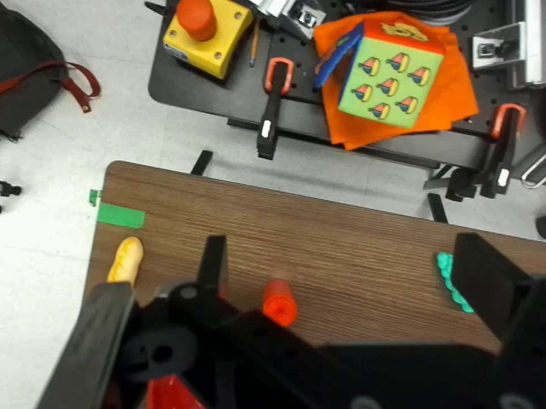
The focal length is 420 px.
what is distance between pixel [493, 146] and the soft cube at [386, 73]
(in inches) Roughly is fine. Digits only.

7

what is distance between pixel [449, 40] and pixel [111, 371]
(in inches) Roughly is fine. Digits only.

19

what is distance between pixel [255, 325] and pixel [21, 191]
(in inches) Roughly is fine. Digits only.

54

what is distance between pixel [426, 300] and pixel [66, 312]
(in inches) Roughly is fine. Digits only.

44

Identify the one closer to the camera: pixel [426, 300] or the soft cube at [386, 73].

soft cube at [386, 73]

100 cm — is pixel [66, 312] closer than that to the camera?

no

